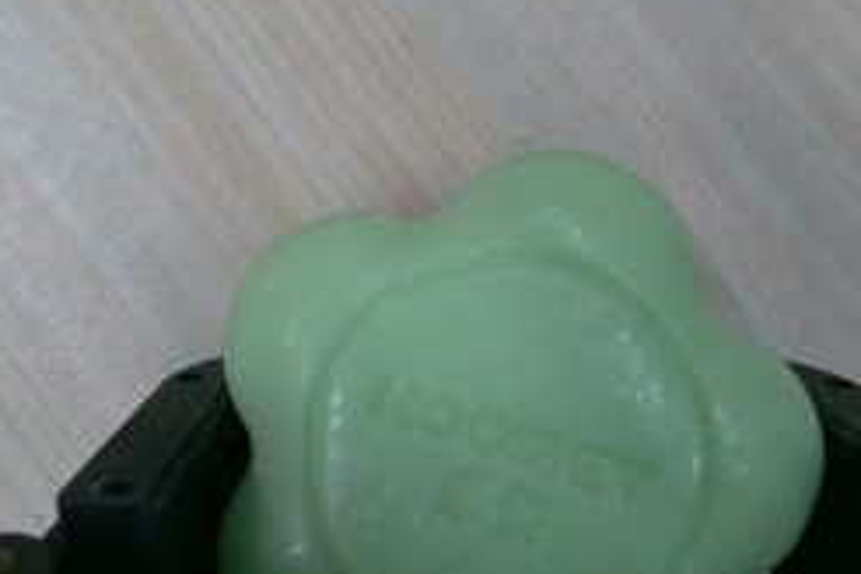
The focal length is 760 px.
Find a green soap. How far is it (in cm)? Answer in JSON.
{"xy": [537, 449], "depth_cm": 6.9}
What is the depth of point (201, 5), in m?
0.107
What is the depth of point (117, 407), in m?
0.109
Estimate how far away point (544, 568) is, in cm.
6.9
